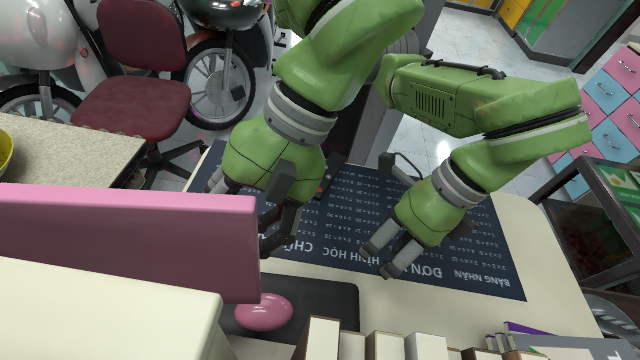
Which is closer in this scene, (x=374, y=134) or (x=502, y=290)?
(x=502, y=290)

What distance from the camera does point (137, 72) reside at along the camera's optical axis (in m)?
1.681

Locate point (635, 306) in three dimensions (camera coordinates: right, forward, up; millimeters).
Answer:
(1155, 1022, -463)

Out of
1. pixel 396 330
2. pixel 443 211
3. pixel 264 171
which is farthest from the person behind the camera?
pixel 396 330

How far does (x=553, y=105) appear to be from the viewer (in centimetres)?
22.7

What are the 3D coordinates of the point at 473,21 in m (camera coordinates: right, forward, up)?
(2.177, 3.960, 2.248)

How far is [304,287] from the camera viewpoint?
486mm

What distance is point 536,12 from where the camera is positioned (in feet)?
10.857

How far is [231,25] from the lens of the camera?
1.408 metres

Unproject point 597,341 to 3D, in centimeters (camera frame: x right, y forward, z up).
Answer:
(44.2, 44.5, -25.7)

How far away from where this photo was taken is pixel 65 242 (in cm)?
22.4

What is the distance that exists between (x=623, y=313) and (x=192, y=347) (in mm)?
1395

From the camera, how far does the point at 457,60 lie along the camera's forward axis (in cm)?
305.4

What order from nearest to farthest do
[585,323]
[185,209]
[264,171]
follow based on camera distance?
1. [185,209]
2. [264,171]
3. [585,323]

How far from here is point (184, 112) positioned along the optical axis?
1.236m

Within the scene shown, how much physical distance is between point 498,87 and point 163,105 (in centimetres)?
128.0

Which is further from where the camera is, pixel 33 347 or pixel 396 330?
pixel 396 330

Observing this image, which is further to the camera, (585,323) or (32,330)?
(585,323)

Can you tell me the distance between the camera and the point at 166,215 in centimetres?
19.9

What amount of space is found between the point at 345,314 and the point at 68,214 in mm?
403

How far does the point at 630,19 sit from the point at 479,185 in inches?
167.84

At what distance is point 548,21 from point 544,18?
0.101 m

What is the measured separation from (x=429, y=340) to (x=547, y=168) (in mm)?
2506
